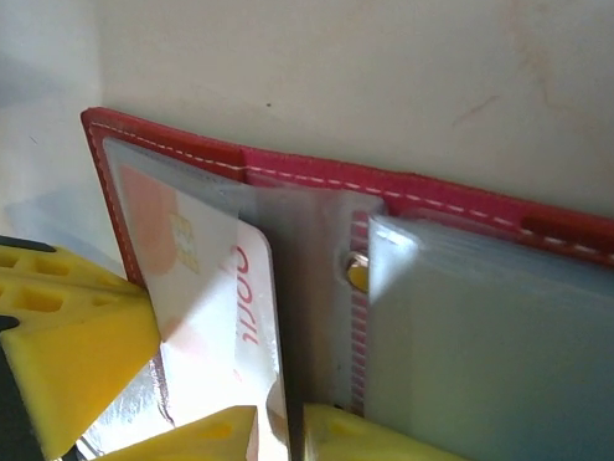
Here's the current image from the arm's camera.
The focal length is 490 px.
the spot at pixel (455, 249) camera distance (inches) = 2.4
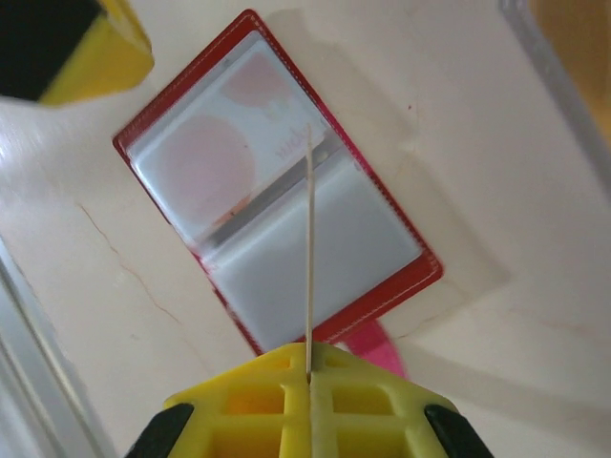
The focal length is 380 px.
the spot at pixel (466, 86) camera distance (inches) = 6.5
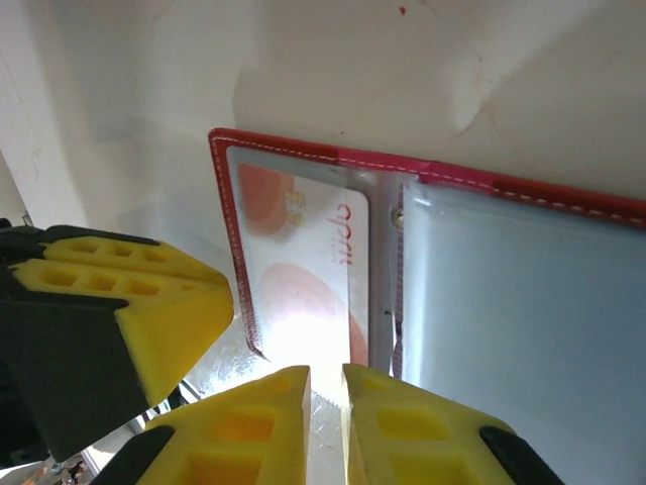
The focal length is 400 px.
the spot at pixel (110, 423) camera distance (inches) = 4.8
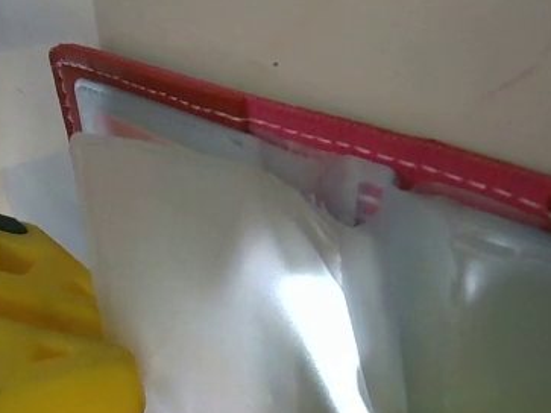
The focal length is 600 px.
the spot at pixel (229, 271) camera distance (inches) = 3.7
